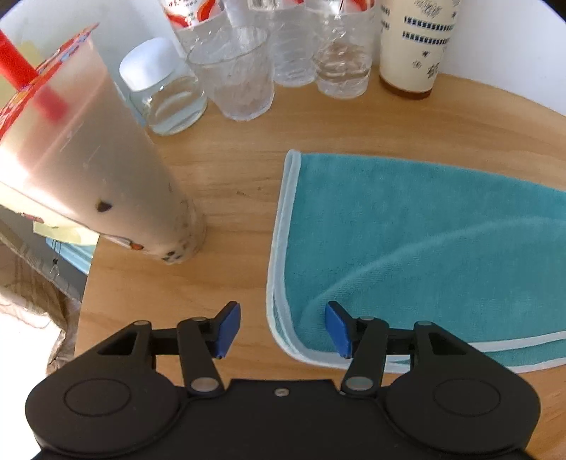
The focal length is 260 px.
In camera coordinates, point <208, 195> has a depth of 0.23 metres.
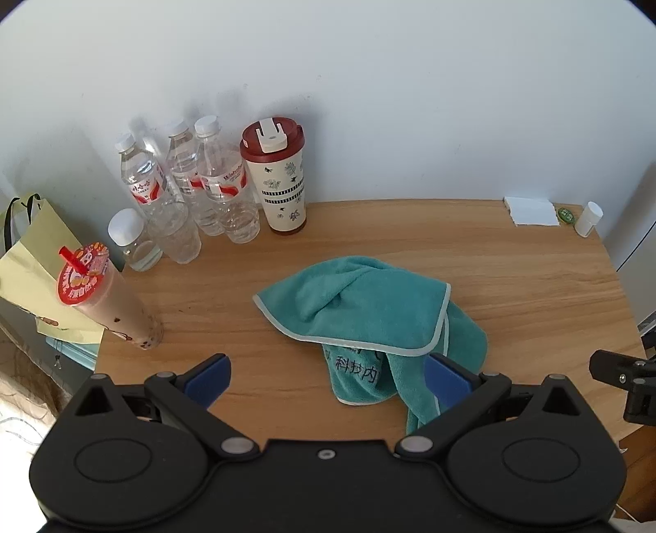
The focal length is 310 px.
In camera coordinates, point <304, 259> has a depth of 0.47 metres.
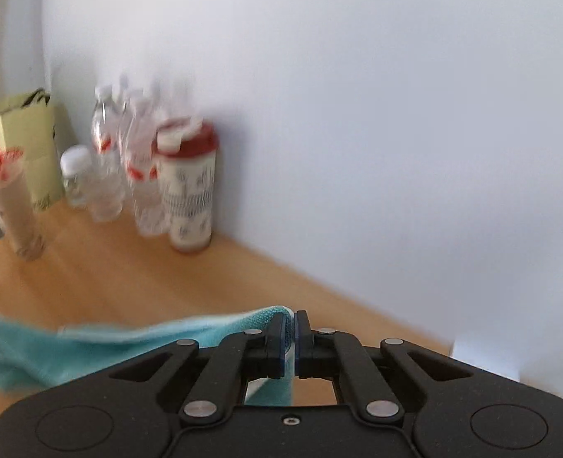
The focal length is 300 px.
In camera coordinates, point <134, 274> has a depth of 0.41 metres.
